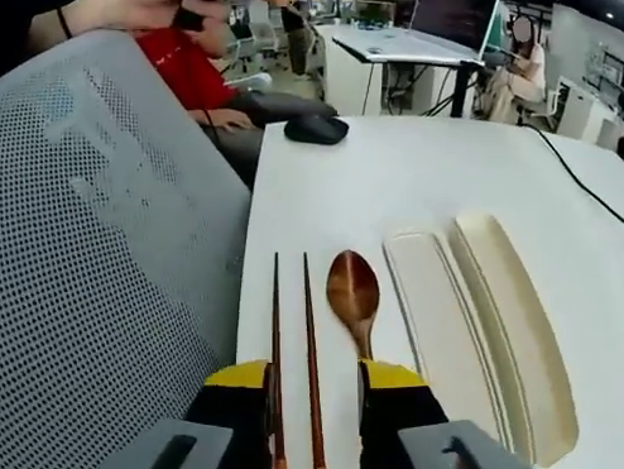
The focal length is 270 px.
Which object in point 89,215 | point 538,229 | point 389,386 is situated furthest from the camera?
point 538,229

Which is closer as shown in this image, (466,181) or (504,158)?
(466,181)

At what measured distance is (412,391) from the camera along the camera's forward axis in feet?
0.260

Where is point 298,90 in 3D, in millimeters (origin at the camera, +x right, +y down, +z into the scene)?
(-151, -1693, 2825)

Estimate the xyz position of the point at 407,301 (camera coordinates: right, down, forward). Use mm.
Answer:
(76, 53, 200)

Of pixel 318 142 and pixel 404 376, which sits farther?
pixel 318 142

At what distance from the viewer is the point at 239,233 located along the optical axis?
273mm

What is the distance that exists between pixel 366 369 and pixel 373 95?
2077mm

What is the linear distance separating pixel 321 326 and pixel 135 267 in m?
0.138

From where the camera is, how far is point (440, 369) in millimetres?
158

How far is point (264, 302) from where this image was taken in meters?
0.211

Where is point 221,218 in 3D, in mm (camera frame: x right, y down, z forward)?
(-88, -16, 250)

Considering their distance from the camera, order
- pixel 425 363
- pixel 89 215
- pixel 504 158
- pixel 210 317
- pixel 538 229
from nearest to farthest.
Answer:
pixel 89 215, pixel 425 363, pixel 210 317, pixel 538 229, pixel 504 158

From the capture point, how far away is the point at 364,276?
0.204 m

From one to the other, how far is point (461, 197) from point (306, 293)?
21.5 cm

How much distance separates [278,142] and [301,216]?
0.177 metres

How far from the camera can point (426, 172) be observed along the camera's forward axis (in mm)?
317

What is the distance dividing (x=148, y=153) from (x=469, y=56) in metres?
0.586

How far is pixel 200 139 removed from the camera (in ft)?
0.814

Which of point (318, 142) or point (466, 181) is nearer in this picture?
point (466, 181)

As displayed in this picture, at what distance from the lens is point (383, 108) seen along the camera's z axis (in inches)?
77.66

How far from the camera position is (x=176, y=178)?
202 mm

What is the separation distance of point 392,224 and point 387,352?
13.0 cm
